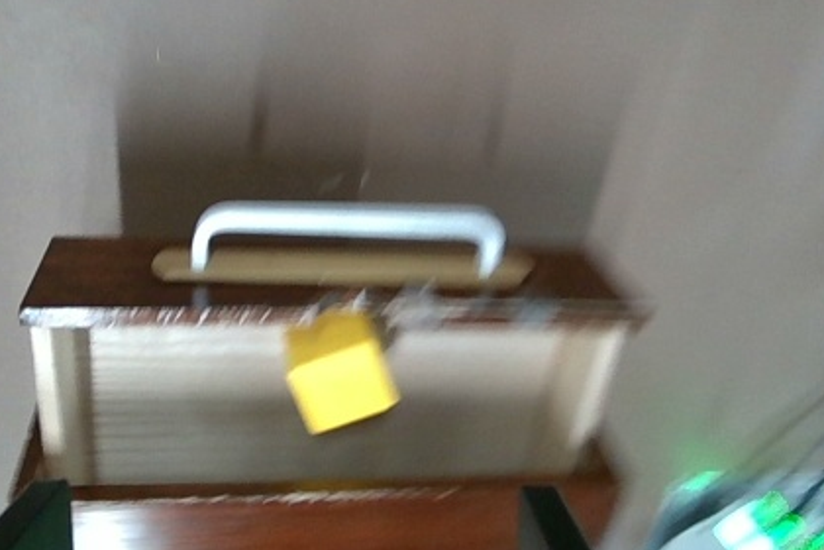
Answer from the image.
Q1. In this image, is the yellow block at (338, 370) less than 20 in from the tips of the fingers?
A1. Yes

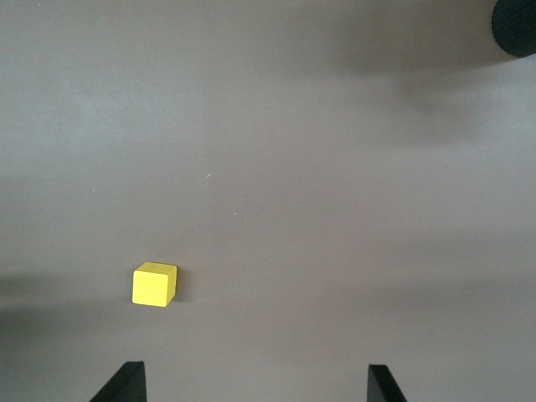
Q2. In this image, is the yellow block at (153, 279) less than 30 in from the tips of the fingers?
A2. Yes

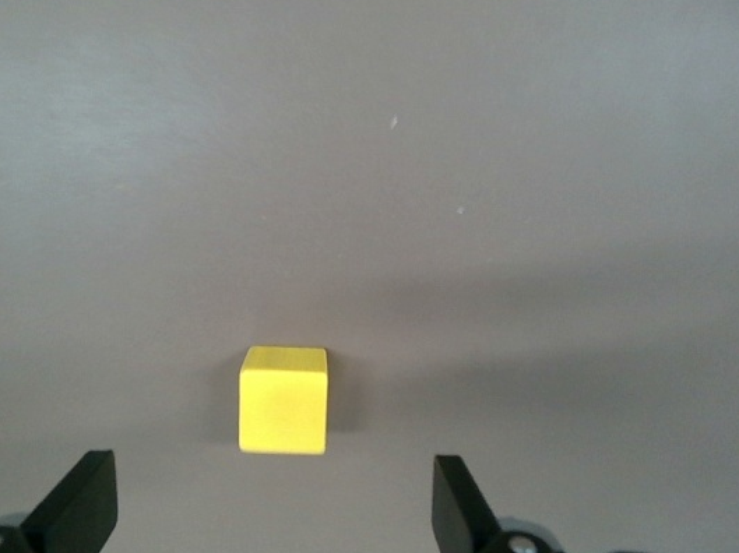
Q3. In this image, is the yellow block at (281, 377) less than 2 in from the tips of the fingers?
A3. No

